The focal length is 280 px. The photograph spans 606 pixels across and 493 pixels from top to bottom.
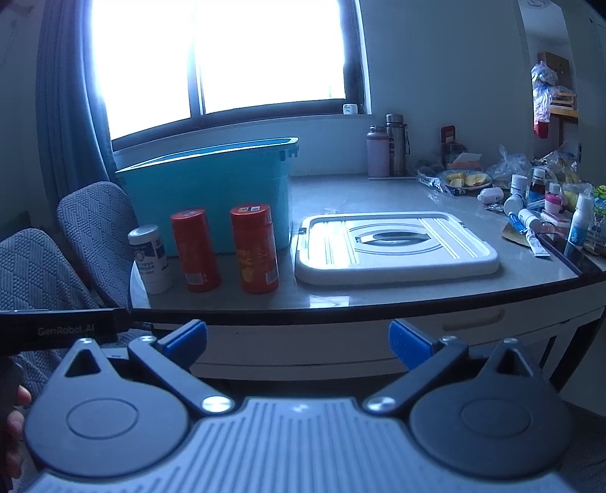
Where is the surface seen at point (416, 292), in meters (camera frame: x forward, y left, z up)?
(0.337, -0.143, -0.046)

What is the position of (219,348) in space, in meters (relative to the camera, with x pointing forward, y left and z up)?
(0.393, 0.127, -0.138)

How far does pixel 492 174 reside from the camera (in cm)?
78.3

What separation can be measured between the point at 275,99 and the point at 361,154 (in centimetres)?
47.7

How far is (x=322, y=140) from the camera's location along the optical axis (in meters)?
1.04

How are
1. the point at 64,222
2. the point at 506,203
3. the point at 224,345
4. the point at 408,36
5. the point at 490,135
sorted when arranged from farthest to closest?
the point at 490,135 → the point at 408,36 → the point at 64,222 → the point at 506,203 → the point at 224,345

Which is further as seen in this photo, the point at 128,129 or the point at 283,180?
the point at 128,129

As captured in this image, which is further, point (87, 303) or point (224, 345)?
point (87, 303)

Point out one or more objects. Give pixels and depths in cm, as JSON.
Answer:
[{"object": "red canister", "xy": [195, 250], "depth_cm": 35.2}, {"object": "orange-red canister", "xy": [254, 253], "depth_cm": 33.8}, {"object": "teal bin", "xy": [212, 200], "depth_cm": 41.8}, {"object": "white bin lid", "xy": [394, 247], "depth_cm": 43.1}, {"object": "fruit plate", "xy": [464, 179], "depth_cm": 80.0}, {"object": "white bottle", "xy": [150, 259], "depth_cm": 35.3}]

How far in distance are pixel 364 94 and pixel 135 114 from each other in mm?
1095

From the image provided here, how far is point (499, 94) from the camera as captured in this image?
0.87 meters

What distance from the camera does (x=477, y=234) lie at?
475mm

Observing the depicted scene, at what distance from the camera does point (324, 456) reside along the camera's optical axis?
40 millimetres

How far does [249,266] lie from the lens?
1.135ft

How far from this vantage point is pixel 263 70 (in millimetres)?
1062

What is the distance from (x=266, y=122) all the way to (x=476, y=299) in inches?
38.62

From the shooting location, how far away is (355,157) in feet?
3.47

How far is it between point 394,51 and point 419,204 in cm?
70.3
